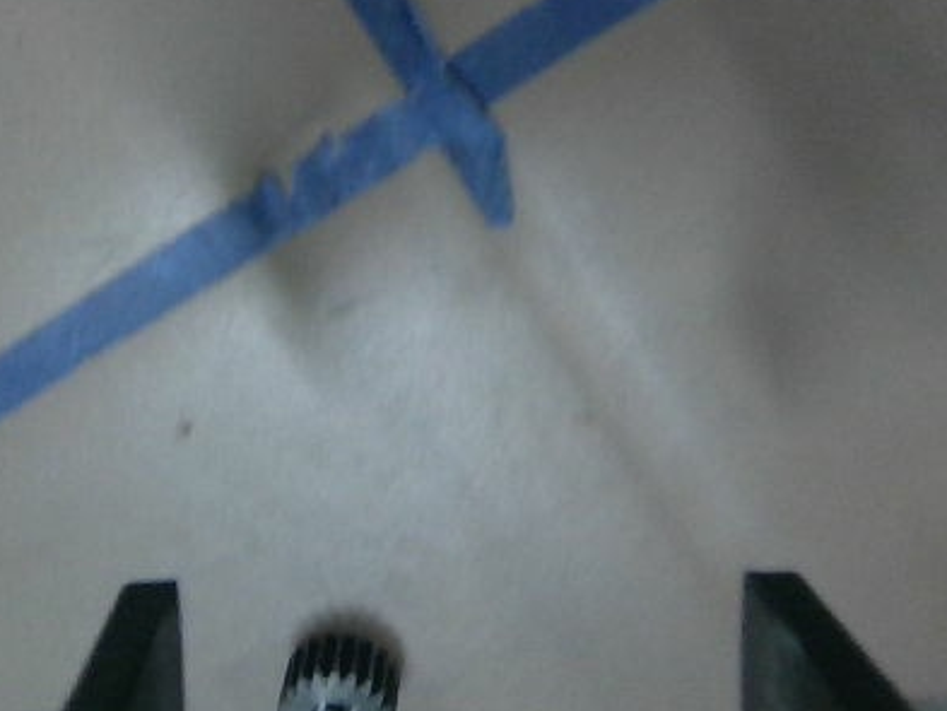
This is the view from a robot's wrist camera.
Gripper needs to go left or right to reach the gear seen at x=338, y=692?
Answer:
Left, I think.
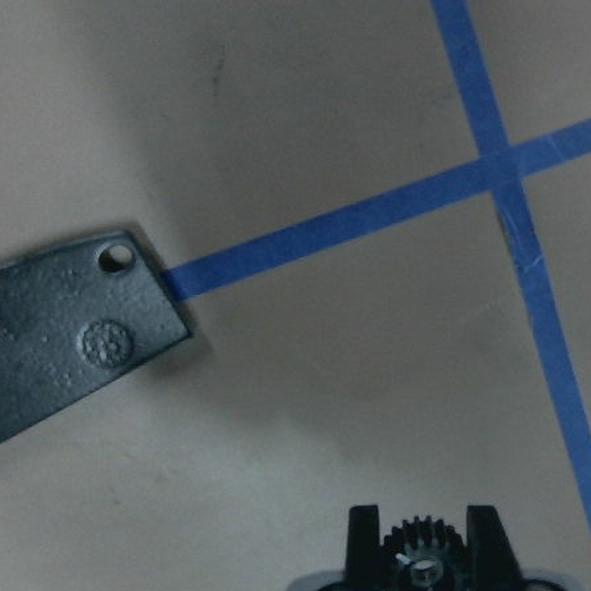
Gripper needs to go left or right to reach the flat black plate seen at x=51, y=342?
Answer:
Left, I think.
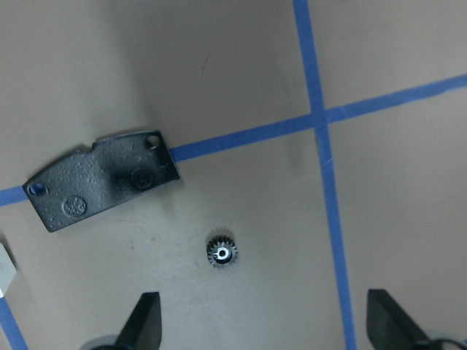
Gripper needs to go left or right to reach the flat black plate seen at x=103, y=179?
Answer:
Left, I think.
